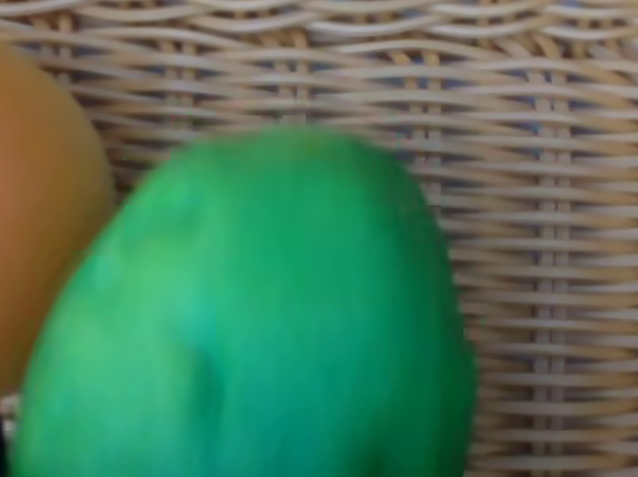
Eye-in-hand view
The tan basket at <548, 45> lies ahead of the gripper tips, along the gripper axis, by 75mm.
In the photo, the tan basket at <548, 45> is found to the right of the gripper.
